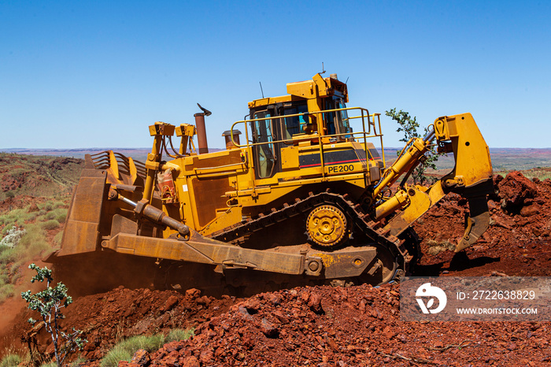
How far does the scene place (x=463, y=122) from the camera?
8.08 meters

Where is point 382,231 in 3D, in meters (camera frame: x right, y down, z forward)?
(2.00, 0.91, 8.16)

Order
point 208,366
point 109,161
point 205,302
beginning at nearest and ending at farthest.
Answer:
point 208,366 → point 205,302 → point 109,161

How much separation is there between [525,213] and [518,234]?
99 centimetres

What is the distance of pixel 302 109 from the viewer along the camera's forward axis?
29.0 feet

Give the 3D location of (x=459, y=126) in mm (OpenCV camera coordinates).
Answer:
(3413, -1060, 8102)

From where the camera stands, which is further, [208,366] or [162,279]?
[162,279]

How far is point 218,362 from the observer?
520cm

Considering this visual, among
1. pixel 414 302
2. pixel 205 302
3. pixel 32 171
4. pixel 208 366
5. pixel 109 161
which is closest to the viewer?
pixel 208 366

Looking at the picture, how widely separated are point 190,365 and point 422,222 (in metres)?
9.25

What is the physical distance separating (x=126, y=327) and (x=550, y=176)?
23.5 meters

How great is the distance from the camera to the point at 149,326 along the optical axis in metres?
8.31

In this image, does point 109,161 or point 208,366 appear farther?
point 109,161

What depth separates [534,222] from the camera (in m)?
10.9

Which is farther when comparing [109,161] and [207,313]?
[109,161]

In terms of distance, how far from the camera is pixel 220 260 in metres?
8.27

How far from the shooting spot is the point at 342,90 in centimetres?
980

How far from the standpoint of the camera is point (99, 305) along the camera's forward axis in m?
9.07

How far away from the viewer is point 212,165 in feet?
30.5

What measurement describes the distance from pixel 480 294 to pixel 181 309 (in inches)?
214

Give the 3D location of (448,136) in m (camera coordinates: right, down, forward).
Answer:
(3.23, -0.88, 8.16)

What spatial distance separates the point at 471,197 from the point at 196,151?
20.2ft

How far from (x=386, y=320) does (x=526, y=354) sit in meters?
2.10
